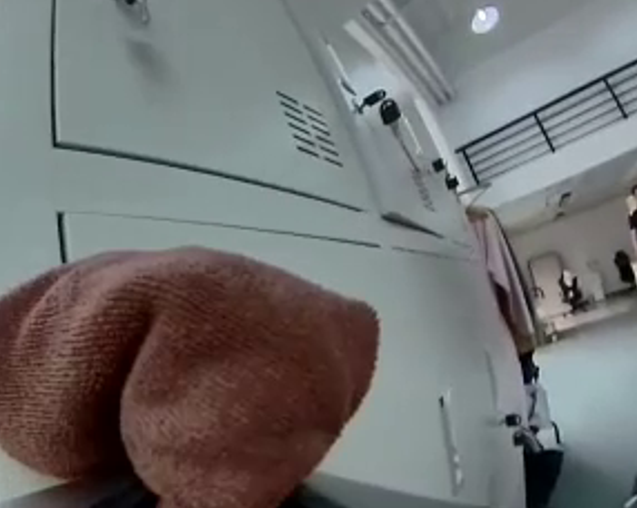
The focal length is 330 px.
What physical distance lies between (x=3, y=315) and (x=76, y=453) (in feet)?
0.138

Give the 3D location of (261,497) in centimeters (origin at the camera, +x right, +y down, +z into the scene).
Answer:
(-0.9, 5.4, 6.4)

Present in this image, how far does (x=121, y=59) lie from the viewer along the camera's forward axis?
149mm

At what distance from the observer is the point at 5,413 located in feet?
0.180

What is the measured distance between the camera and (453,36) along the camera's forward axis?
5.057 m

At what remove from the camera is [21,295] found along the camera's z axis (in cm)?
6.4

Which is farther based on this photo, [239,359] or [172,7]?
[172,7]

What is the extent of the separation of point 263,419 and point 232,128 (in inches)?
7.03

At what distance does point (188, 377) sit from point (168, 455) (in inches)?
0.71

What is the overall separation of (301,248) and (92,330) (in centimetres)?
15.4

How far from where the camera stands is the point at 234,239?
0.163m

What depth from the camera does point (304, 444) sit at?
6.9 centimetres

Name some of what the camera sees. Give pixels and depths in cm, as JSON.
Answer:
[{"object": "lockers", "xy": [208, 90], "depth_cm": 19.6}, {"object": "cloth", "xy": [174, 379], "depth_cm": 6.3}]

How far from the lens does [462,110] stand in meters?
5.742

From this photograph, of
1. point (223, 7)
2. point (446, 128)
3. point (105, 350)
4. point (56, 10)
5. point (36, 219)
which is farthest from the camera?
point (446, 128)

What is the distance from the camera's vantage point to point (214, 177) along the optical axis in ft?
0.554

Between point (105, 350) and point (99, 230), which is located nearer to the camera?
point (105, 350)

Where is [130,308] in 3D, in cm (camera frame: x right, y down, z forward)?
(-3.8, 1.1, 6.2)
